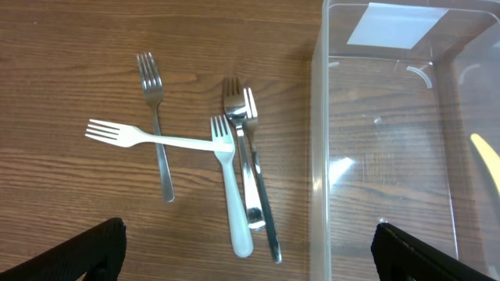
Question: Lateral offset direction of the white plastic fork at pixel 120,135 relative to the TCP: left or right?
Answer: left

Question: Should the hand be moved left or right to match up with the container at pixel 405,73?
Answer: right

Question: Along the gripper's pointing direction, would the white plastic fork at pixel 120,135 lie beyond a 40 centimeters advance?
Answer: no

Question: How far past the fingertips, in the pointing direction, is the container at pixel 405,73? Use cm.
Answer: ~26.5 centimeters

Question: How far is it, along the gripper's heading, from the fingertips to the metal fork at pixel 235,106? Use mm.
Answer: ~224 millimeters

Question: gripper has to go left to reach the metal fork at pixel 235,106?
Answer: yes

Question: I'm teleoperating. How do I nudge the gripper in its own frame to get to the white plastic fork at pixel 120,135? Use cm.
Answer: left by 15.7 centimeters, down by 5.6 centimeters and forward by 20.6 centimeters

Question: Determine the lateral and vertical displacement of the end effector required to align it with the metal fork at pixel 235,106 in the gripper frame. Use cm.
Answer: left by 1.8 centimeters and down by 2.5 centimeters

